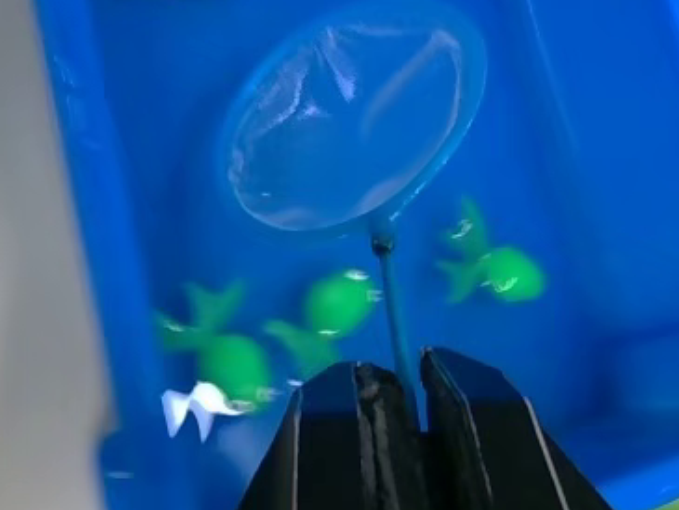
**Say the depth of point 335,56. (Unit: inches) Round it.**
About 8 inches

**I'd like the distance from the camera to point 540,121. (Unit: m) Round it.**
About 0.26 meters

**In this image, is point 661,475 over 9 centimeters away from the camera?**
Yes

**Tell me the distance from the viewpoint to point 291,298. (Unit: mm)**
About 208 millimeters

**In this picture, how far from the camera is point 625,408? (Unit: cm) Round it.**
About 25 centimeters

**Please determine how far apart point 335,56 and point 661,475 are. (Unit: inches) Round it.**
About 6 inches

